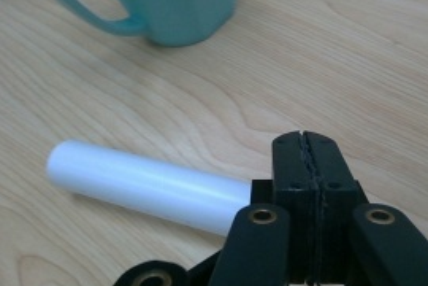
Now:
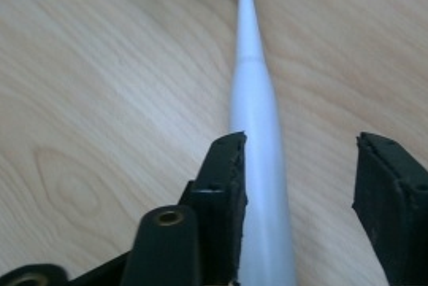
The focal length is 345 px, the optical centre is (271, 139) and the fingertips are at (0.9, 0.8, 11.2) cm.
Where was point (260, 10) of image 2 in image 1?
[238, 86]
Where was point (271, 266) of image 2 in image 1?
out of view
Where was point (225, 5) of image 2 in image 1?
[204, 88]
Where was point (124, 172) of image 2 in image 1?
[101, 272]
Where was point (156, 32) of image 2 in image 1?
[139, 124]
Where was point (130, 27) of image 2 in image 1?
[115, 123]
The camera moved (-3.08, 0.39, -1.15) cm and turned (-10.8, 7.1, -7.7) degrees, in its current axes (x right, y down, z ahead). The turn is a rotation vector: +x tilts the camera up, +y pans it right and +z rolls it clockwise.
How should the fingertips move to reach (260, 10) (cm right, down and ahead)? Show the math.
In image 1: (238, 86)
Lens distortion: small
With the camera's turn undone = (238, 86) rotated by (10.8, -7.1, 7.7) degrees = (204, 8)
Parallax in x = 204 - 260 = -56 px
Pixels from centre = 204 - 271 = -67 px
Depth = (focal length * move right - pixels from centre * move ahead) / parallax = (345 * (-3.08) - (-67) * (-1.15)) / (-56) = (-1062.6 - 77.05) / (-56) = -1139.65 / (-56) = 20.4 cm
Right of the camera = (x - centre x) * depth / focal length = (260 - 271) * 20.4 / 345 = -0.7 cm
Down from the camera = (y - centre y) * depth / focal length = (10 - 139) * 20.4 / 345 = -7.6 cm
From the fingertips = (right, down, depth) - fingertips = (-0.7, -7.6, 20.4) - (0.9, 0.8, 11.2) = (-1.6, -8.4, 9.2) cm
Is that point where the fingertips would close? no
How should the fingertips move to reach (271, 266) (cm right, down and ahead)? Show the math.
In image 1: out of view, so can't triangulate
Depth: about 13.8 cm
Right of the camera = (x - centre x) * depth / focal length = (271 - 271) * 13.8 / 345 = 0.0 cm
Down from the camera = (y - centre y) * depth / focal length = (266 - 139) * 13.8 / 345 = 5.1 cm
From the fingertips = (right, down, depth) - fingertips = (0.0, 5.1, 13.8) - (0.9, 0.8, 11.2) = (-0.9, 4.3, 2.6) cm
Is that point where the fingertips would close? no
